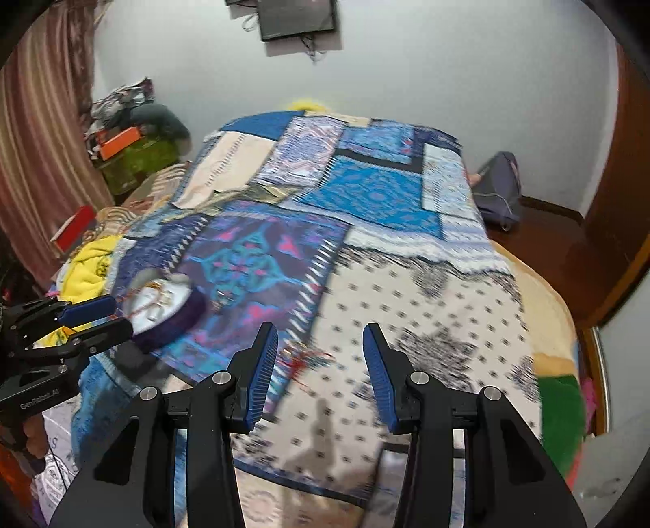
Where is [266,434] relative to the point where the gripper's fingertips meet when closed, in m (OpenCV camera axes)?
(-0.042, 0.098, 0.039)

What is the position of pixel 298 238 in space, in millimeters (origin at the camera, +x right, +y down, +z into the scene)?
(-23, -37, 306)

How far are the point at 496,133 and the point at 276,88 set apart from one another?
1.300 meters

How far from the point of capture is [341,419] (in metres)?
0.182

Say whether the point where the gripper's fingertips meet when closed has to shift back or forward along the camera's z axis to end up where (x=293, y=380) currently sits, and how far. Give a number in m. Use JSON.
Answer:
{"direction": "forward", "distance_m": 0.080}

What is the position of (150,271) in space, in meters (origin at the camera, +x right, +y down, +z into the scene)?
(-0.208, 0.004, 0.265)

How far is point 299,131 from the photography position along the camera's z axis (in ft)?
2.124

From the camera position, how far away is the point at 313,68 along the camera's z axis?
1.034 metres

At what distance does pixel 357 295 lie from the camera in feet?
0.828

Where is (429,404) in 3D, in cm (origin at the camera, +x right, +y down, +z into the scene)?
(3.3, 4.1, 6.2)

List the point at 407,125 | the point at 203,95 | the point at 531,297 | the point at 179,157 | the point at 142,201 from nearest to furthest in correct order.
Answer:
the point at 531,297 → the point at 407,125 → the point at 142,201 → the point at 203,95 → the point at 179,157

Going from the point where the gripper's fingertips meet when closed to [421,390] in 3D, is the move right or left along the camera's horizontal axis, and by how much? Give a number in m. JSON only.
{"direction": "right", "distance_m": 0.032}

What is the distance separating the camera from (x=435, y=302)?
9.27 inches

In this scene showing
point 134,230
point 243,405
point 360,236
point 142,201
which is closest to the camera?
point 243,405

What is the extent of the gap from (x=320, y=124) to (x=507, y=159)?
113.7cm

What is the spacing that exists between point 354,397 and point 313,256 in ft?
0.517

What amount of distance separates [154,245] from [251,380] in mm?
347

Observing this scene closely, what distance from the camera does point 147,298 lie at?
0.245m

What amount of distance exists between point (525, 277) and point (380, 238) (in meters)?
0.207

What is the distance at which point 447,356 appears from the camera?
0.179m

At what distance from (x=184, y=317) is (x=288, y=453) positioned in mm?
167

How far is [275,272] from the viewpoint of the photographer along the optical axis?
27.2 cm

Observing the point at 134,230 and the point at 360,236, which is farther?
the point at 134,230

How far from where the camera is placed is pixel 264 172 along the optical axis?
581 millimetres

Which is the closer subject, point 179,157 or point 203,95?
point 203,95

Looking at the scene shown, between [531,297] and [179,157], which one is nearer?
[531,297]

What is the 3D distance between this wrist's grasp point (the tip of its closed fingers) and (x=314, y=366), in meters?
0.106
